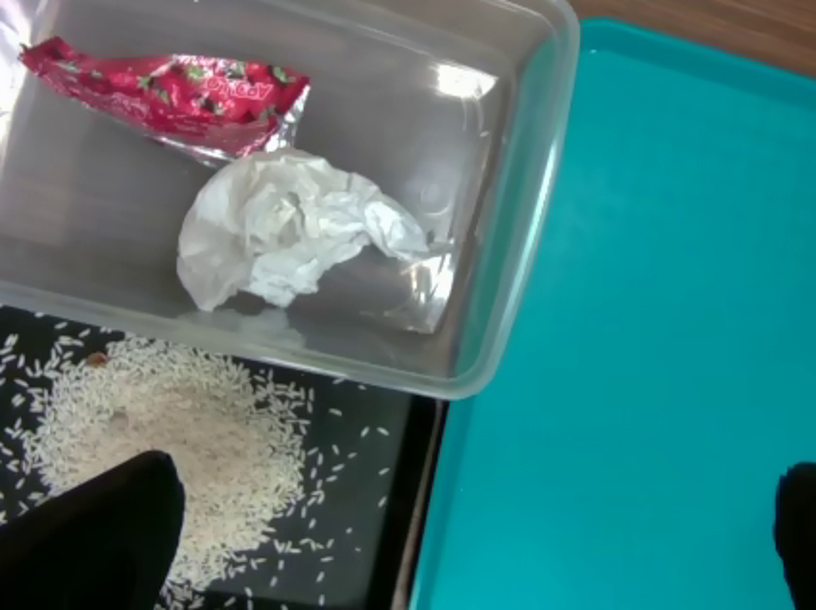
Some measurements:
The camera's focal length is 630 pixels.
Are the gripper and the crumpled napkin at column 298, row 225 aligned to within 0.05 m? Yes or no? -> No.
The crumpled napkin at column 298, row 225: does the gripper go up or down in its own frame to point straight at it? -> You'd move down.
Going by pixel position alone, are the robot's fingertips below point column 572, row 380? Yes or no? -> Yes.
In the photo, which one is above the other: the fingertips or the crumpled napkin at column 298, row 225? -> The crumpled napkin at column 298, row 225 appears above the fingertips in the photo.
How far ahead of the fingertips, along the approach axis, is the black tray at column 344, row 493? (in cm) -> The black tray at column 344, row 493 is 19.8 cm ahead.
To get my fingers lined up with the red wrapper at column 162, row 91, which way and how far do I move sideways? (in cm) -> Best guess: 16.2 cm left.
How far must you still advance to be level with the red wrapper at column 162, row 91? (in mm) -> Approx. 248 mm.
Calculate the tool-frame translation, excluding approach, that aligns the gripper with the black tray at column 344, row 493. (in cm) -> It's 8.1 cm left and 20.9 cm down.
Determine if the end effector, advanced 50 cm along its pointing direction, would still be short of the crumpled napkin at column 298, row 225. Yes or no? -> No.
